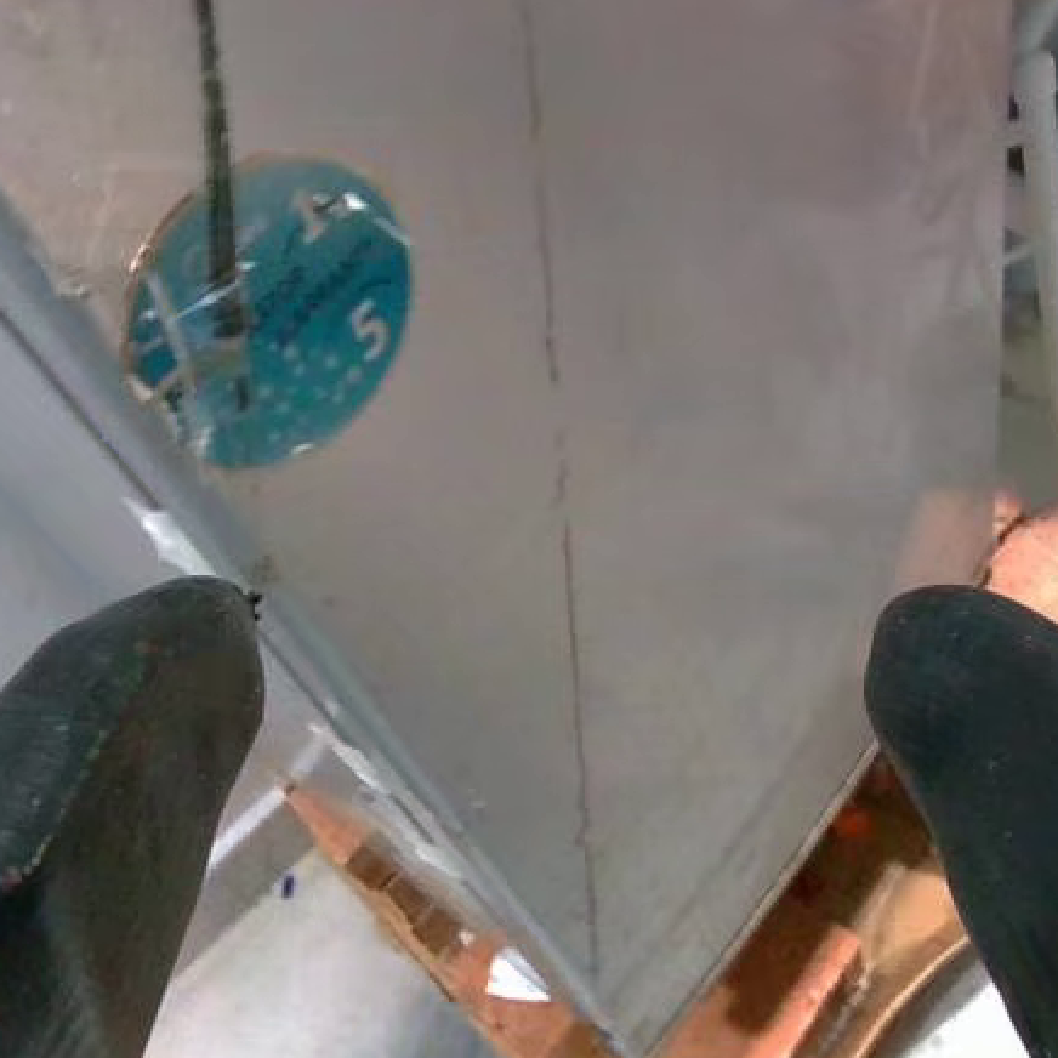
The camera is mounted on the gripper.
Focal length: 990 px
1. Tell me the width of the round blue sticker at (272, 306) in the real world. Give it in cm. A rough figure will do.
Probably around 7 centimeters.
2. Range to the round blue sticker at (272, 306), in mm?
The round blue sticker at (272, 306) sits about 223 millimeters away.
